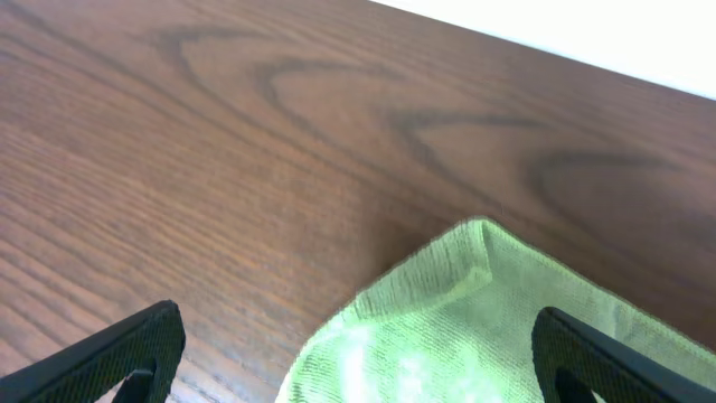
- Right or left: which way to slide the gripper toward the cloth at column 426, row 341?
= right
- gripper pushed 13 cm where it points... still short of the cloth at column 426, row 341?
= No
